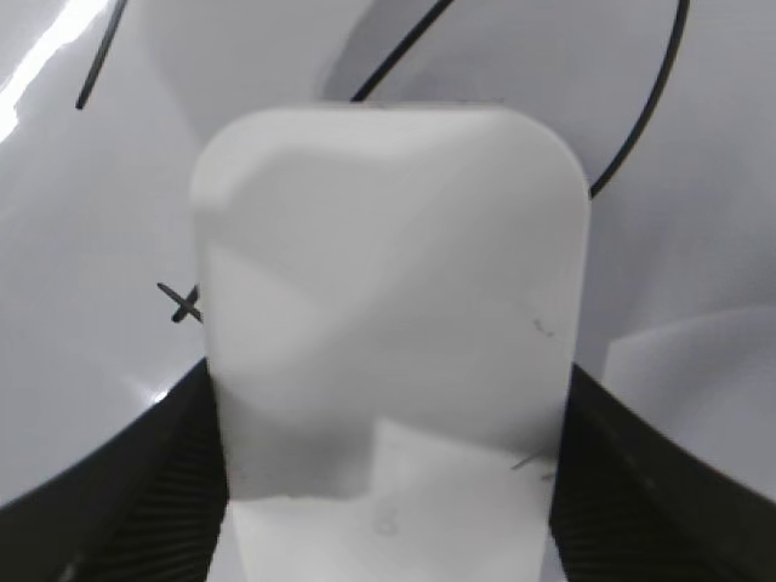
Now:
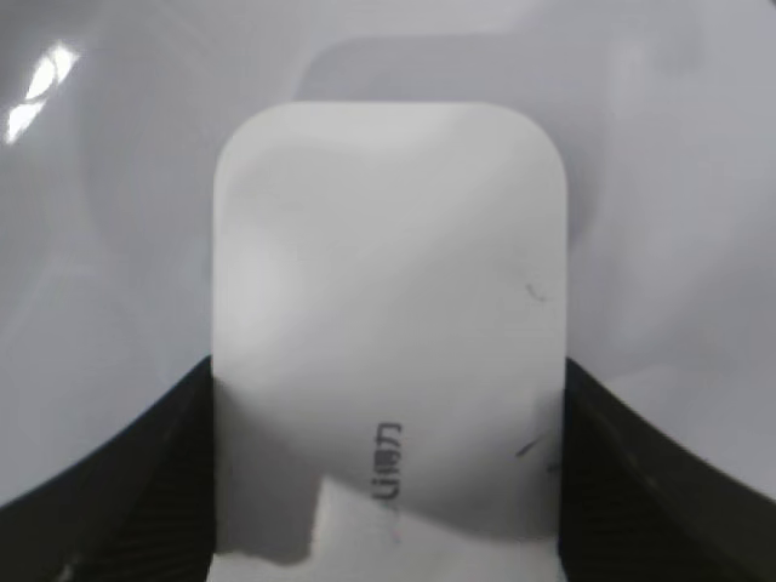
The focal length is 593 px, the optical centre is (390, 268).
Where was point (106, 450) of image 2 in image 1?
on the gripper
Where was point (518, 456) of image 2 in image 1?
moved
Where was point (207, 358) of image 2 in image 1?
on the gripper
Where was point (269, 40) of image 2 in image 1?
out of view
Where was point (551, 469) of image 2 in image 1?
on the gripper
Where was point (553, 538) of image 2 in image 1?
moved
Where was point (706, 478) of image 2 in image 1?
on the gripper
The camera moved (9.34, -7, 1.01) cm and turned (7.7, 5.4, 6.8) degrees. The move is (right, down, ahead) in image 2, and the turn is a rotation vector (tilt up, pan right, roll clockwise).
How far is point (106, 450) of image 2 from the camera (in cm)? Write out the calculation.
Match in image 1: it moves with the camera, so can't triangulate
Estimated depth ≈ 8.3 cm
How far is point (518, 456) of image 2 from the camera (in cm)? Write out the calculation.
Match in image 1: it moved, so can't triangulate
Estimated depth ≈ 10.2 cm
